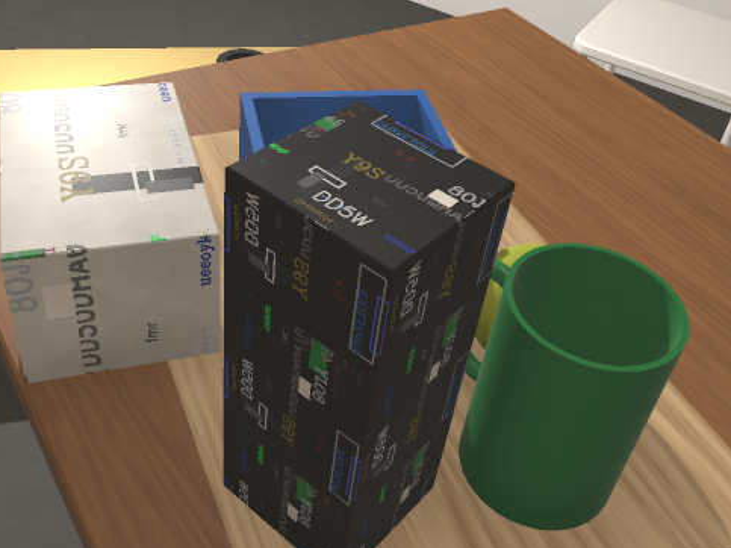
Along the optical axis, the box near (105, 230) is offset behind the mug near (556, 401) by 5.4 centimeters.
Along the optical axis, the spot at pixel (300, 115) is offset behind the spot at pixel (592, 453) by 18.9 centimeters.
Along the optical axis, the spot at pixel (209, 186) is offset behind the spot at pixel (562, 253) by 19.3 centimeters.
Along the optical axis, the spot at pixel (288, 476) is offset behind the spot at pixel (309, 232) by 8.8 centimeters.
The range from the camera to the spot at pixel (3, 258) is 39.1 centimeters.
